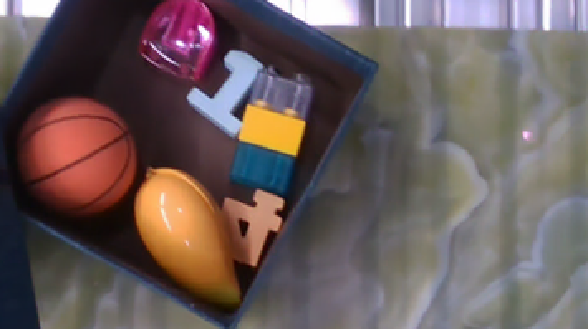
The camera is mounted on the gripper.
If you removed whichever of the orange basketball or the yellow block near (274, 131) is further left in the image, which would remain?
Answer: The yellow block.
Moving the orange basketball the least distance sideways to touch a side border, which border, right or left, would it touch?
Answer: Left.
